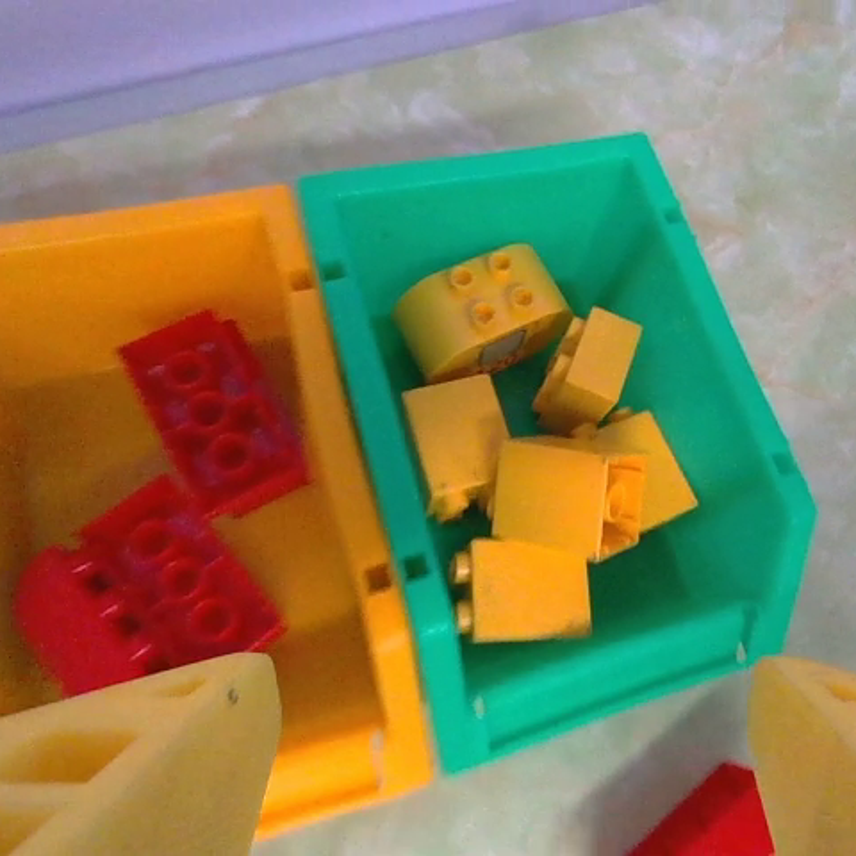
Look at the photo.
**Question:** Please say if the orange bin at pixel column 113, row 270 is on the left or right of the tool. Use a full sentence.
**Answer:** To center on the orange bin at pixel column 113, row 270, the arm must translate left.

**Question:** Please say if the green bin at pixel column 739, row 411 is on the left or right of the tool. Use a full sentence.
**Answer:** To center on the green bin at pixel column 739, row 411, the arm must translate right.

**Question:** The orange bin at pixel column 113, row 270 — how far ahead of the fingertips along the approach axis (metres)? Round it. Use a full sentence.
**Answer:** Along the gripper's pointing direction, the orange bin at pixel column 113, row 270 lies ahead of the fingertips by 0.13 metres.

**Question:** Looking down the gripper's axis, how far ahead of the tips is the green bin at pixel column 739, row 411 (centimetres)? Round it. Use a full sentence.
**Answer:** Ignoring sideways offset, the green bin at pixel column 739, row 411 is ahead of the fingertips along the gripper's axis by 12 centimetres.

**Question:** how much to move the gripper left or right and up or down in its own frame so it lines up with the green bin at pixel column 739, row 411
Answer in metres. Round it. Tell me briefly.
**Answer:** It's 0.07 metres right and 0.03 metres down.

